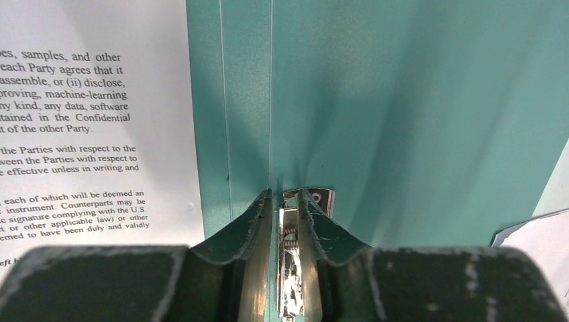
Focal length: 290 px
The distance between the camera and the clip @ column 288, row 255 comes out to 164 mm.
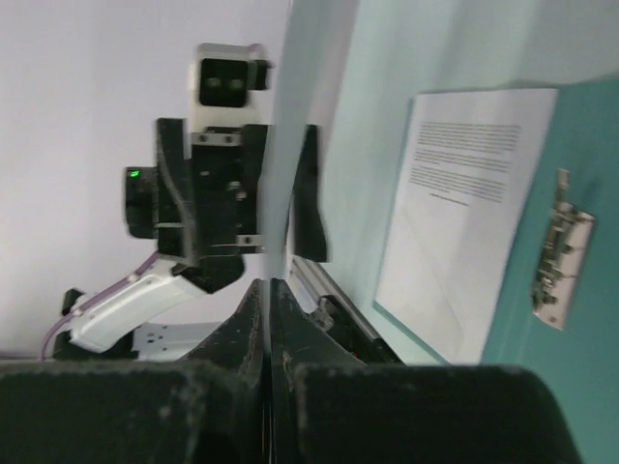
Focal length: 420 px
The distance between the camera and the clip @ column 563, row 246 comes out to 368 mm.
